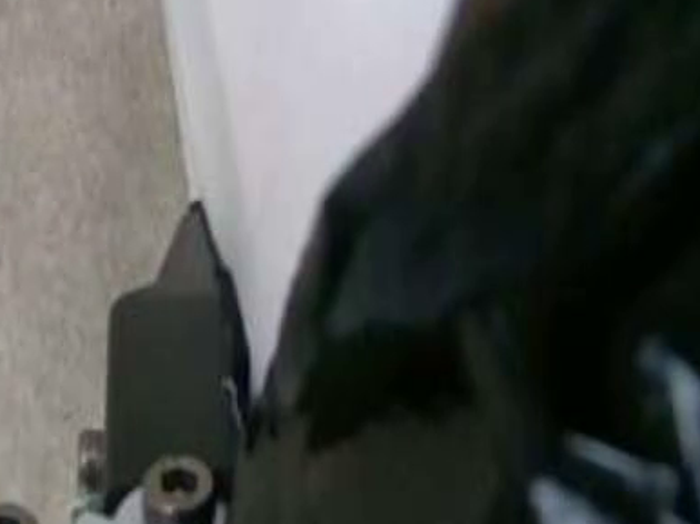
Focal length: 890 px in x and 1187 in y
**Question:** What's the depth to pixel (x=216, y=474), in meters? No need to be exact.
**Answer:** 0.10

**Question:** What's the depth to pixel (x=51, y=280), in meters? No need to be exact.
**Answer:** 0.36

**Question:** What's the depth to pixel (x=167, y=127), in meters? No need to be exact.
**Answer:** 0.40

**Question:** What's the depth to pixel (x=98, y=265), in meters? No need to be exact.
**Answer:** 0.37

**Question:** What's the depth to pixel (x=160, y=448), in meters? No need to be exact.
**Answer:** 0.10

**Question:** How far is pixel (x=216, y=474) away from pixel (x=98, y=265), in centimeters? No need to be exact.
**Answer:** 29

